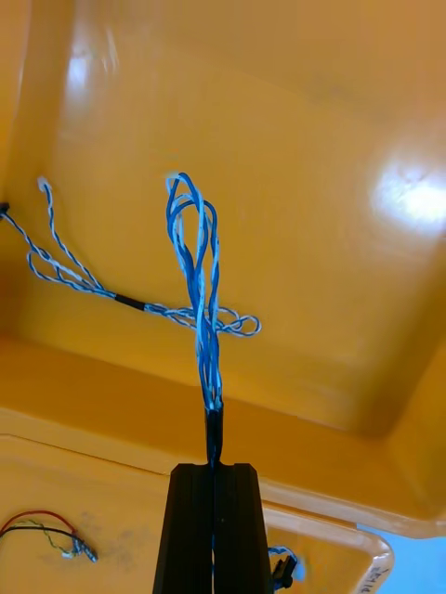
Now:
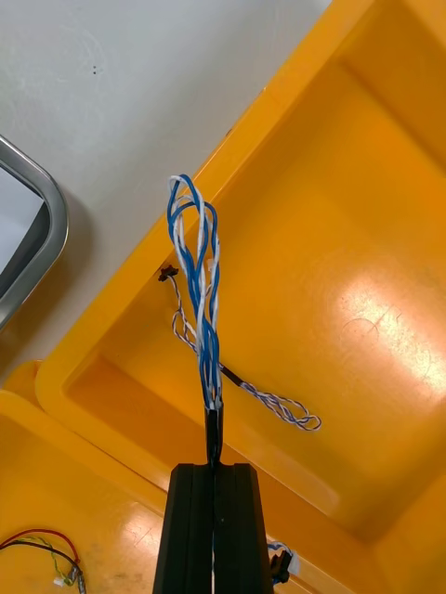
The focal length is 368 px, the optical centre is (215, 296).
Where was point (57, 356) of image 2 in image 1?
out of view
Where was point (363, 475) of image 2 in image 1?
[342, 365]
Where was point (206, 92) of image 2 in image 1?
out of view
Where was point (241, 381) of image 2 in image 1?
[144, 304]
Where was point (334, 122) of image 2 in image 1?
out of view
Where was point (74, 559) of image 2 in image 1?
[71, 531]
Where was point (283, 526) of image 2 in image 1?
[236, 450]
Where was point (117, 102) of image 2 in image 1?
out of view
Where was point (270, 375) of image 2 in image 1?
[173, 286]
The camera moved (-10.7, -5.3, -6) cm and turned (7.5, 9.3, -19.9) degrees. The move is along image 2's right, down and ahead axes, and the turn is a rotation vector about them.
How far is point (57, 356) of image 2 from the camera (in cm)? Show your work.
In image 1: out of view, so can't triangulate
Depth by eye ≈ 20.4 cm
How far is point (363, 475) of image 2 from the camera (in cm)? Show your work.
In image 1: (342, 365)
Lens distortion: small
Corrected for the turn = (342, 365) rotated by (-7.5, -9.3, 19.9) degrees = (244, 442)
Shift in x = 244 - 363 = -119 px
Pixels from centre = 244 - 215 = 29 px
Depth = (focal length · move right - pixels from centre · move ahead) / shift = (368 · (-10.7) - 29 · (-6)) / (-119) = (-3937.6 - (-174)) / (-119) = -3763.6 / (-119) = 31.6 cm
